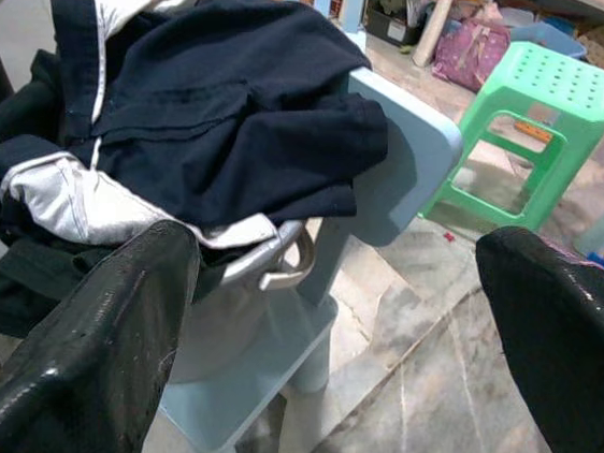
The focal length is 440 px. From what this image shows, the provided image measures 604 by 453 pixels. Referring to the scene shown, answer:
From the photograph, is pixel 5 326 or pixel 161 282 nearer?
pixel 161 282

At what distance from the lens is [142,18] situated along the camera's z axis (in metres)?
0.415

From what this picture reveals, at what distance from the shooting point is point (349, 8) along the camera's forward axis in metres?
1.189

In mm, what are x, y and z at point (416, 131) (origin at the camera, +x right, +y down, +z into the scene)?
(108, -90, 407)

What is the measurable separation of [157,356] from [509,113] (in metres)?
1.012

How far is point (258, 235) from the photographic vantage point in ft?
1.138

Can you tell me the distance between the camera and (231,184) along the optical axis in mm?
354

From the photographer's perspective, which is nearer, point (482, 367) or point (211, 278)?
point (211, 278)

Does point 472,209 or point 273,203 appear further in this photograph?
point 472,209

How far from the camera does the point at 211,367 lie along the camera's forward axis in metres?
0.548

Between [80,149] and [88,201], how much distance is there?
77 millimetres

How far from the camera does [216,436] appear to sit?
0.551m

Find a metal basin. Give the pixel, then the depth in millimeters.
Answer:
(250, 273), 340 millimeters

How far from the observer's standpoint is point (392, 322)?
987 mm

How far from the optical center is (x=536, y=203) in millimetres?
1003

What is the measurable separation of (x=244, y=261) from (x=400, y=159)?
194mm

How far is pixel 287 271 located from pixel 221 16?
10.03 inches

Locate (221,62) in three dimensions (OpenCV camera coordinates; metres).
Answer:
(-0.074, -0.151, 0.397)
